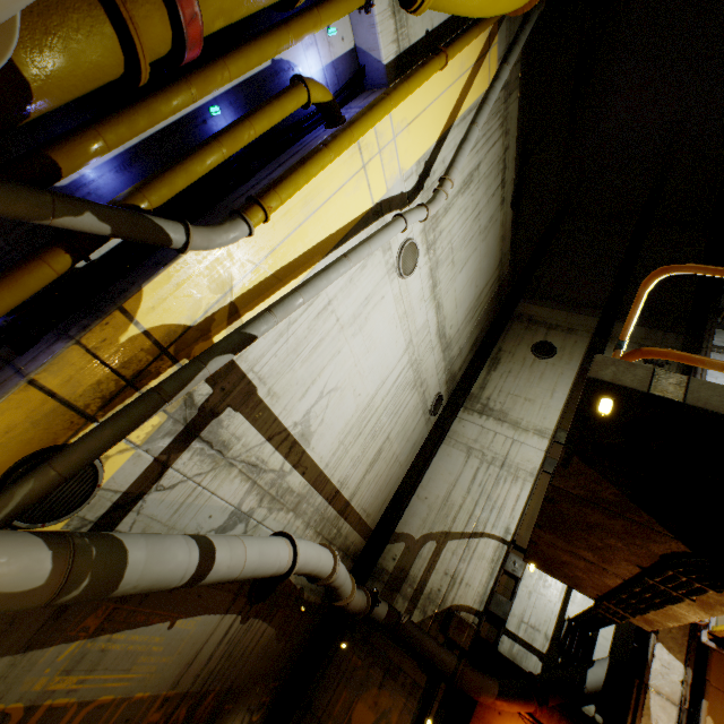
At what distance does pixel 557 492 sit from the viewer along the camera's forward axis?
4.05 metres

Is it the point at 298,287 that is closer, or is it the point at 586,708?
the point at 298,287

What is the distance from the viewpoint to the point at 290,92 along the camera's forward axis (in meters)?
4.34

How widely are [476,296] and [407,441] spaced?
5.26 meters

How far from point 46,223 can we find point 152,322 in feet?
4.25

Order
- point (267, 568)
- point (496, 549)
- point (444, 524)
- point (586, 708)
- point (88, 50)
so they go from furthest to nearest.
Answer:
point (444, 524) > point (496, 549) > point (586, 708) > point (267, 568) > point (88, 50)

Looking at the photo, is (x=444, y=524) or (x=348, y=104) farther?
(x=444, y=524)

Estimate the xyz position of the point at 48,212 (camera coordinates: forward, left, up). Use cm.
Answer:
(256, 222, 106)

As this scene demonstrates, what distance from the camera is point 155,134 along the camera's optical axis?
3.68 metres

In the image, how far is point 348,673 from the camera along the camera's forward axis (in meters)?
8.87

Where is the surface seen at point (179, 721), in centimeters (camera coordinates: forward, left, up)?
(604, 305, -599)

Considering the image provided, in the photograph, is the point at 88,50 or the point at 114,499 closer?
the point at 88,50

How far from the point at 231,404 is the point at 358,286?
3.00m

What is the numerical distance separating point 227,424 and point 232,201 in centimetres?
287

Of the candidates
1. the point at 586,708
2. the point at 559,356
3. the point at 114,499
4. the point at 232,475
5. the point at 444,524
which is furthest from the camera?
the point at 559,356

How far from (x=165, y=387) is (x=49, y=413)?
0.95m

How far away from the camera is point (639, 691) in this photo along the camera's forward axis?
18.7 ft

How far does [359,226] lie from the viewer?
6008 mm

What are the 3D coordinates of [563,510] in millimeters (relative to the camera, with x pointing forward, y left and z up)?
(4301, -2399, -1767)

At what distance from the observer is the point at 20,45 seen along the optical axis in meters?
2.33

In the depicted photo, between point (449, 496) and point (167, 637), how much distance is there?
25.7ft

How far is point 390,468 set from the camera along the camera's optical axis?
1030 cm

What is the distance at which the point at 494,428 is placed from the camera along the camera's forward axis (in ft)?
38.8
